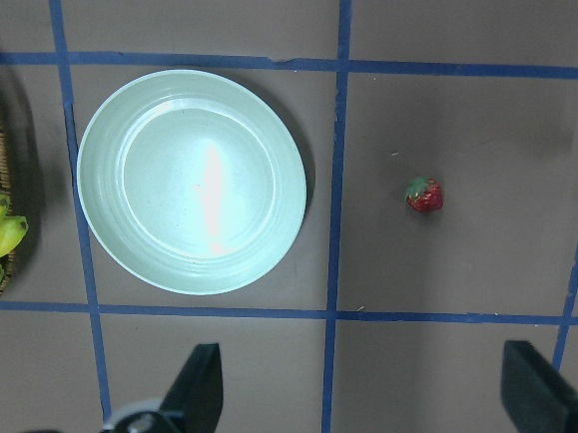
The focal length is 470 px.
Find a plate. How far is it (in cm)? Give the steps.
Location: (192, 180)
Endpoints: (78, 182), (304, 182)
Apparent span = 304 - 78 = 226 px
Physical span ≈ 19.7 cm
Distance from the camera = focal length × physical span / apparent span = 470 × 19.7 / 226 = 41.0 cm
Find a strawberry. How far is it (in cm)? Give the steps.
Location: (424, 197)
Endpoints: (405, 194), (441, 194)
Apparent span = 441 - 405 = 36 px
Physical span ≈ 3.1 cm
Distance from the camera = focal length × physical span / apparent span = 470 × 3.1 / 36 = 40.5 cm
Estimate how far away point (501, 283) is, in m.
0.463
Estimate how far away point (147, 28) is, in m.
0.389
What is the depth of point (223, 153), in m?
0.417
